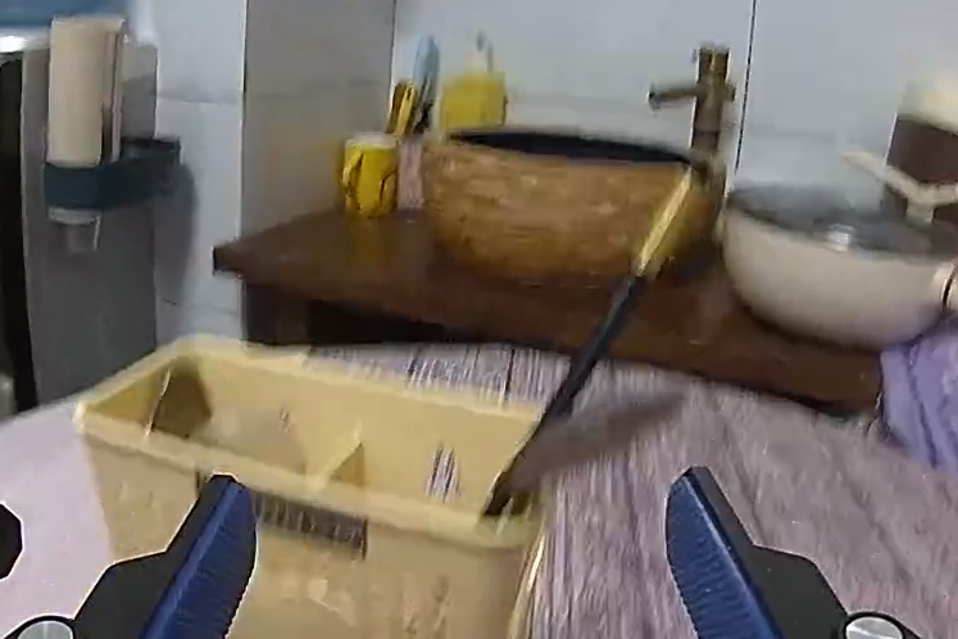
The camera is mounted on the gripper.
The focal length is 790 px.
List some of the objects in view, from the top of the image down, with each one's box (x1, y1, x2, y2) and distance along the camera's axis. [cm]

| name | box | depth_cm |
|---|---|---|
| brown woven basin | [423, 128, 716, 281] | 83.0 |
| yellow cup | [340, 132, 399, 218] | 117.1 |

